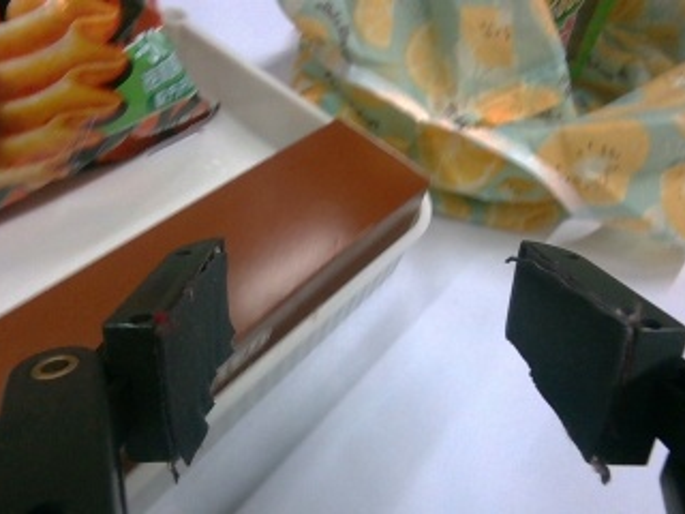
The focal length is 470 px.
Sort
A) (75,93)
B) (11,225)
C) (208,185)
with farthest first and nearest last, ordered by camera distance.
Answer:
1. (208,185)
2. (11,225)
3. (75,93)

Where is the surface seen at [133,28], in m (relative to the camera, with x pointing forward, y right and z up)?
(0.184, -0.084, 0.092)

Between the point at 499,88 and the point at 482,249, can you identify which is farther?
the point at 482,249

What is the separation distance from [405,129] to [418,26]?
4.5cm

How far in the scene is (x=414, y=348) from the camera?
0.201m

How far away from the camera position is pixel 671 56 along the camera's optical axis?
0.306 m

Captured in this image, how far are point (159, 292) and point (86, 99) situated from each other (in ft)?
0.456

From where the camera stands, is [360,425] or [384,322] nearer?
[360,425]

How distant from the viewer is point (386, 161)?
18.0cm

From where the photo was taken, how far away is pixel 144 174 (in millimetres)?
229

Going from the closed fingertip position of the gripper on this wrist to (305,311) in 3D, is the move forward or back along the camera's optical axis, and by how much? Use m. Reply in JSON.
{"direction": "forward", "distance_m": 0.039}

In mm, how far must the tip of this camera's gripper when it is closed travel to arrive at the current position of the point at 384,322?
95

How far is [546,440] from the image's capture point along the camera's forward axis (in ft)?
0.613

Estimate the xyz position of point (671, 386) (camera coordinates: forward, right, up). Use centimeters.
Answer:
(6.7, 4.7, -1.8)

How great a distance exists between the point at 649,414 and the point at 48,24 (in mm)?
199

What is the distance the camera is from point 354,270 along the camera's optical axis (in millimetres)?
168

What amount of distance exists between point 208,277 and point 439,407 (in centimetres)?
13.2

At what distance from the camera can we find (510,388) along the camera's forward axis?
7.78 inches

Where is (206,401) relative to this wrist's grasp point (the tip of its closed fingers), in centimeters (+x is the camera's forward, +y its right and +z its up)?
(-3.1, -3.0, -1.8)

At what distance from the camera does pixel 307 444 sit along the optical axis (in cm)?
16.8

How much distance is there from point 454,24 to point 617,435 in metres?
0.179

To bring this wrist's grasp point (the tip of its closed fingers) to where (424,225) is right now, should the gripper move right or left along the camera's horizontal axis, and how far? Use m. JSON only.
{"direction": "right", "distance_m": 0.028}

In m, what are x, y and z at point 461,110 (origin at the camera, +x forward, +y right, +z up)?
(0.203, 0.051, 0.064)

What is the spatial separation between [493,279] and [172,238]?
157 mm

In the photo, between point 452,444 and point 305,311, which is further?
point 452,444

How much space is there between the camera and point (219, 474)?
15.7 cm

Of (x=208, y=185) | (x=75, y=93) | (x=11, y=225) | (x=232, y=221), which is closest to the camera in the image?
(x=232, y=221)
